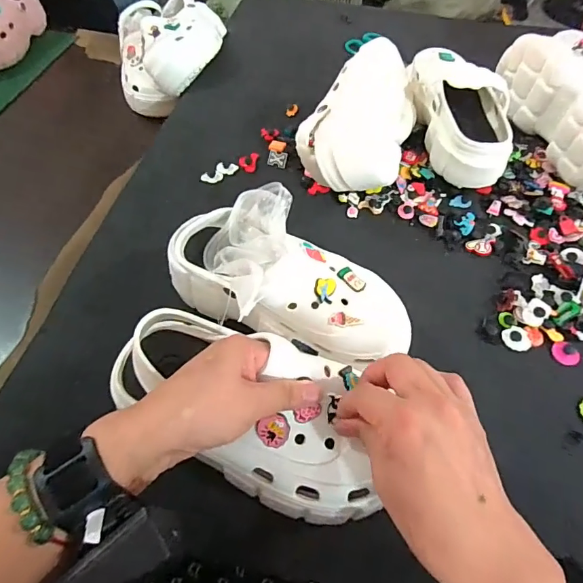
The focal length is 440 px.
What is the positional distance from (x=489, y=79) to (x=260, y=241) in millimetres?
363

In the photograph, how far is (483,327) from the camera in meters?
0.47

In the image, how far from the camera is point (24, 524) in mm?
261

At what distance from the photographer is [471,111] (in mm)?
579

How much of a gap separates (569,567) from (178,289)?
0.36 meters

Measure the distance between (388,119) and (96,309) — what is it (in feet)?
1.40

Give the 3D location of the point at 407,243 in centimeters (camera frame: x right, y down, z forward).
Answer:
(14.4, -6.3, 54.0)

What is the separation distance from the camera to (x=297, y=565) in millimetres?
551

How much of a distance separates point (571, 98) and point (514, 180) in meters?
0.13

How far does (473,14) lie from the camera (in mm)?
2113

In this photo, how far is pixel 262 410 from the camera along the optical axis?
0.31 metres

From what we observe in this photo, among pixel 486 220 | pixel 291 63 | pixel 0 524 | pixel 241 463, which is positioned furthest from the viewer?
pixel 291 63

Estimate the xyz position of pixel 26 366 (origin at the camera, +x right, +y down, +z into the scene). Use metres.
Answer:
(-0.262, 0.071, 0.453)

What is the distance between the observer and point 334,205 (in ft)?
1.86

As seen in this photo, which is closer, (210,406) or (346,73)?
(210,406)

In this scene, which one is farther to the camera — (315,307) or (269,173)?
(269,173)

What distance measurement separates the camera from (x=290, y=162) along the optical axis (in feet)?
1.98

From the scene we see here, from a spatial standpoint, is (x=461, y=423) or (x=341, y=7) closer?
(x=461, y=423)

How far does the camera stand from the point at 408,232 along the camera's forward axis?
545mm

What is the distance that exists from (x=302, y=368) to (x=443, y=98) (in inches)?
16.06

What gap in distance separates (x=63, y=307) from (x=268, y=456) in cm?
29.0

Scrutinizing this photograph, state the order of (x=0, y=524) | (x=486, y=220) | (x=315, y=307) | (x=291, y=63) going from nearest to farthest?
(x=0, y=524) → (x=315, y=307) → (x=486, y=220) → (x=291, y=63)

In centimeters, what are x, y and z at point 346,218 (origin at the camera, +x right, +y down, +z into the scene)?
(7.1, -9.7, 55.6)
